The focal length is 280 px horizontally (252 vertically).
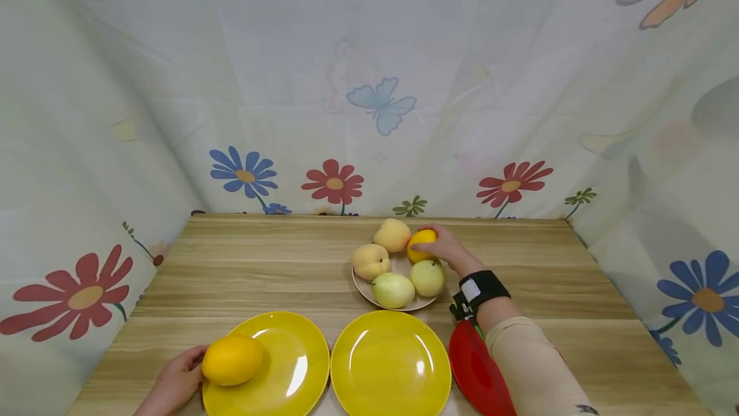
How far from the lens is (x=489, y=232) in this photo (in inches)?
28.18

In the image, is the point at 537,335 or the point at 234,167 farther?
the point at 234,167

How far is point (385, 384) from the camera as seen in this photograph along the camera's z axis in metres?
0.45

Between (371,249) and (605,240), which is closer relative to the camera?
(371,249)

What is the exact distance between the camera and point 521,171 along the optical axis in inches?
24.67

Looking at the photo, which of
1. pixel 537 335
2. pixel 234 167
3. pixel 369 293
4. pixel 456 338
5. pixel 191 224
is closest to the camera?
pixel 537 335

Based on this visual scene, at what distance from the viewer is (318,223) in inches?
29.59

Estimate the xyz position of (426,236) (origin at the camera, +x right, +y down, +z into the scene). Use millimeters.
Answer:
(129, 68, 592)

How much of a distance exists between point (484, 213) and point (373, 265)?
373 mm

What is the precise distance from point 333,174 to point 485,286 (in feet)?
1.34

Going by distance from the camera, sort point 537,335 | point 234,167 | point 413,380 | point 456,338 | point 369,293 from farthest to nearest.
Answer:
point 234,167, point 369,293, point 456,338, point 413,380, point 537,335

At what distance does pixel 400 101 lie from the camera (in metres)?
0.51

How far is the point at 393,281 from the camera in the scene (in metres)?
0.54

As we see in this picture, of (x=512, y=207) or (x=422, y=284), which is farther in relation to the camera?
(x=512, y=207)

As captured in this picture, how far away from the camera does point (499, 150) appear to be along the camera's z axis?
1.936ft

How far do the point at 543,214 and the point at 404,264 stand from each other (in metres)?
0.42

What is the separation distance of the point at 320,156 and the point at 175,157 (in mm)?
327

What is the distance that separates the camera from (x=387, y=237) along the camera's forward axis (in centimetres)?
61.3

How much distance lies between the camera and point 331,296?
0.59 metres

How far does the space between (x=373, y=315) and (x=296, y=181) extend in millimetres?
374

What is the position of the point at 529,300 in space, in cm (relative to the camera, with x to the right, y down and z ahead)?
(34.1, 21.5, 58.5)

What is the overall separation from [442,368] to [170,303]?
1.763 ft

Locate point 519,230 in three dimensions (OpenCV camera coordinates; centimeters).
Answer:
(40.4, 6.7, 73.7)
